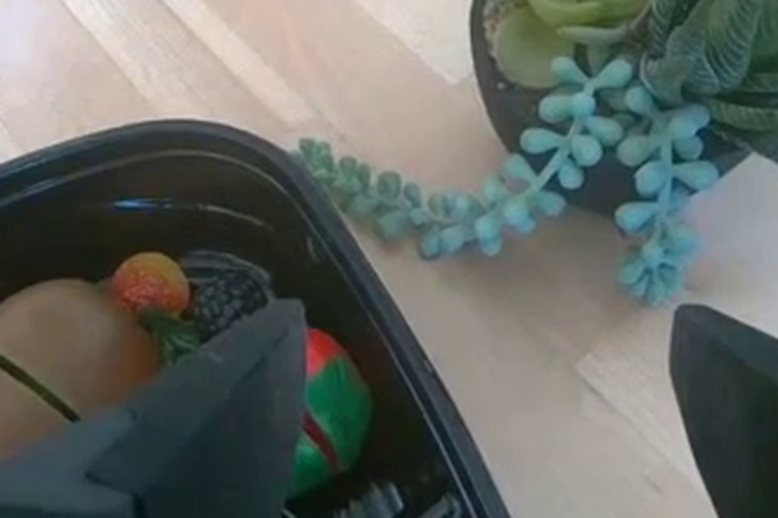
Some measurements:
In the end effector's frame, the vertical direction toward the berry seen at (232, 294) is down.
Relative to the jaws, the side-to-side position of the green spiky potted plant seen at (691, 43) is 5.5 cm to the right.
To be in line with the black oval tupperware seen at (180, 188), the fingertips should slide 8.5 cm to the left.
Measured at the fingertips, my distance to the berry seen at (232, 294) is 14.4 cm.
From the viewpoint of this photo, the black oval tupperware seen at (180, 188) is 23.4 cm away.
